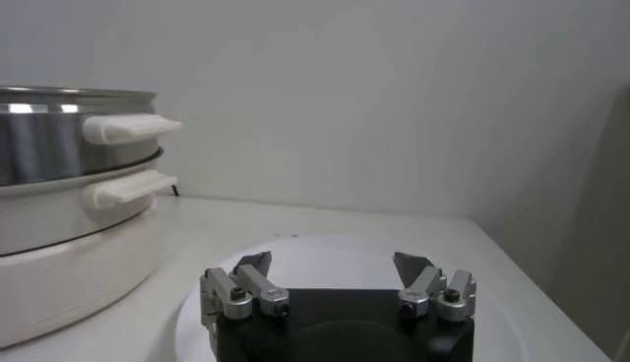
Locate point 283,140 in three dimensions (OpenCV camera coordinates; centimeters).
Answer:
(-6.9, -8.4, 64.4)

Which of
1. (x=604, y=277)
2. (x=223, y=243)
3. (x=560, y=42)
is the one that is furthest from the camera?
(x=604, y=277)

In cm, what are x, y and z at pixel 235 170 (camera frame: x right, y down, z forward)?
(-17.2, -2.4, 67.0)

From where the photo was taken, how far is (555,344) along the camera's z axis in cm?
31.7

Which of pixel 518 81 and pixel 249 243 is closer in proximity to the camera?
pixel 249 243

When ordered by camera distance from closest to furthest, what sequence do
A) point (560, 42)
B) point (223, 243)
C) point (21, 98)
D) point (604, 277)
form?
point (21, 98), point (223, 243), point (560, 42), point (604, 277)

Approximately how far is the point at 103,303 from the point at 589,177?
0.79 meters

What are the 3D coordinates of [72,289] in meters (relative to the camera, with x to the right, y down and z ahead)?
(-0.228, 0.099, 0.296)

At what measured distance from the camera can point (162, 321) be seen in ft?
1.07

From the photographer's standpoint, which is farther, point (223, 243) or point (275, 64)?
point (275, 64)

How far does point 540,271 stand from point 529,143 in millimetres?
272

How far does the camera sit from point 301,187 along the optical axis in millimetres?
664

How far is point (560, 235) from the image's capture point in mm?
633

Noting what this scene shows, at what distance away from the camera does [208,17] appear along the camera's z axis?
23.98 inches

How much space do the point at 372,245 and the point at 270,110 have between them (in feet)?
1.10

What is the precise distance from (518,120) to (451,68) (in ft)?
0.52

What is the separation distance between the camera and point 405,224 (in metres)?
0.60

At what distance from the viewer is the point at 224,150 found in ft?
2.17

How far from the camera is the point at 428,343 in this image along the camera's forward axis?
0.12 meters

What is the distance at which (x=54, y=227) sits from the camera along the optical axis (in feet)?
0.91

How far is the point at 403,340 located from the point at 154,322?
294 millimetres

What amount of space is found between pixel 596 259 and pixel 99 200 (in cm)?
83.8

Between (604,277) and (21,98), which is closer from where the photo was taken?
(21,98)
